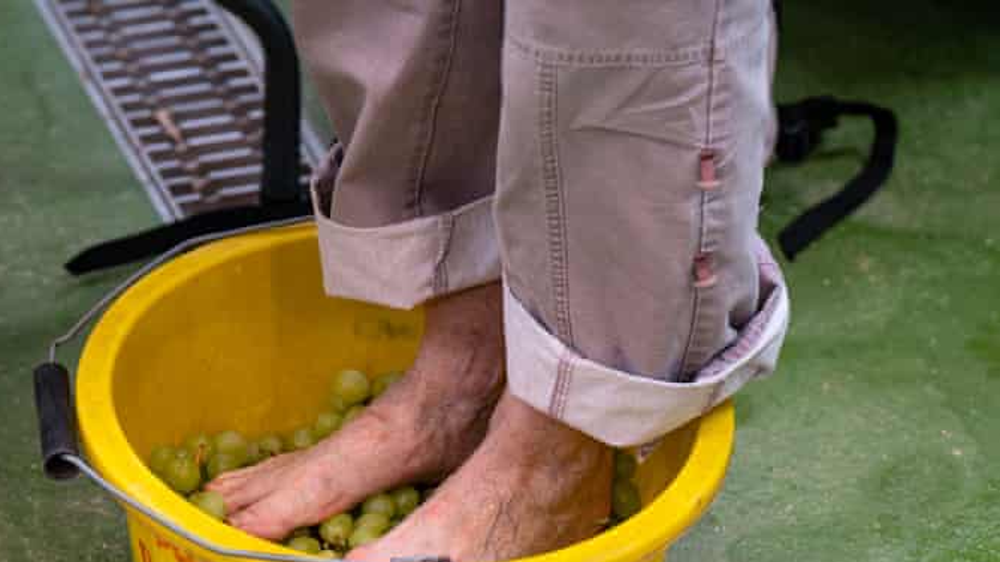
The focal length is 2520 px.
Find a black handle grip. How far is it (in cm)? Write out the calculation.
Location: (56, 420)
Edges: (50, 363), (62, 479)
Apparent size = √((62 - 50)² + (479 - 363)²) = 117 px
Actual size ≈ 7.0 cm
Depth = focal length · actual size / apparent size = 2520 · 7.0 / 117 = 150.8 cm
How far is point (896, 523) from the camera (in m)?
1.712
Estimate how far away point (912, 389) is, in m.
1.837
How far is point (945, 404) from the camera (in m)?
1.821
